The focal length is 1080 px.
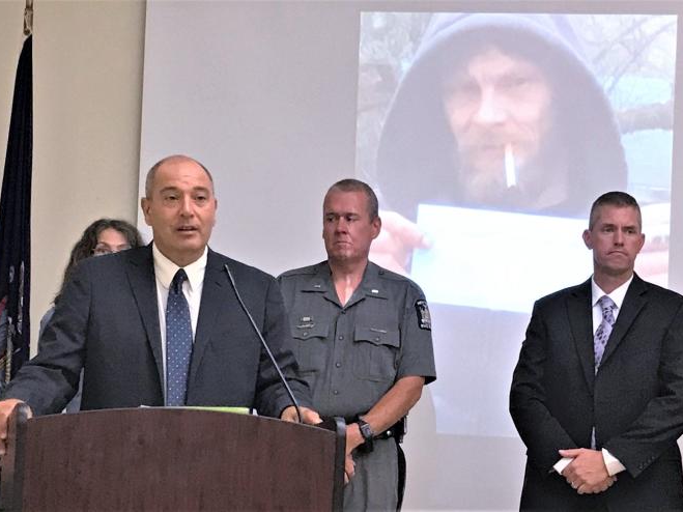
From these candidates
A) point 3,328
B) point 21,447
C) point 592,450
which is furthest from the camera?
point 3,328

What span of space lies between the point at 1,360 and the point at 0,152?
47.1 inches

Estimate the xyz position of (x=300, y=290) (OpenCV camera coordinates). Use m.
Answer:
(-0.15, 0.12, 3.80)

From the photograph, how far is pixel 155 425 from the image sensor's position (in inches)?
75.5

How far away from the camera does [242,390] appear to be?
98.6 inches

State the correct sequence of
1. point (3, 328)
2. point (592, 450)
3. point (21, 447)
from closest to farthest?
point (21, 447)
point (592, 450)
point (3, 328)

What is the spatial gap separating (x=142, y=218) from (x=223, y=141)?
0.51m

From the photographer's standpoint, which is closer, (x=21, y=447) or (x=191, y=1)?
(x=21, y=447)

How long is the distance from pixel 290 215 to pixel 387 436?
4.95 feet

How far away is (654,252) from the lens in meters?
4.59

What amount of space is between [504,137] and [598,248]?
109 cm

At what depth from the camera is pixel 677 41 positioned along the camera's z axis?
15.4 ft

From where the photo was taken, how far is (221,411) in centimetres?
195

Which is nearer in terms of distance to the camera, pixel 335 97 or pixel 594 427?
pixel 594 427

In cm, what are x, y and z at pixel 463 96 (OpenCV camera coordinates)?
(54, -70, 480)

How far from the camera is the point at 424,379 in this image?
147 inches

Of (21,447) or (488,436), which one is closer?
(21,447)

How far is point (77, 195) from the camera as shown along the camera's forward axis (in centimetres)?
513

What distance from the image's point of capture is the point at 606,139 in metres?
4.70

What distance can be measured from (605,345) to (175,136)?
224 cm

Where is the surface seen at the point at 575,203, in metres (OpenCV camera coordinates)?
(1.01, -0.23, 4.68)

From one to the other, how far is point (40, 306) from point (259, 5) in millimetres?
1755

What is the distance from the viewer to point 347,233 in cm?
375
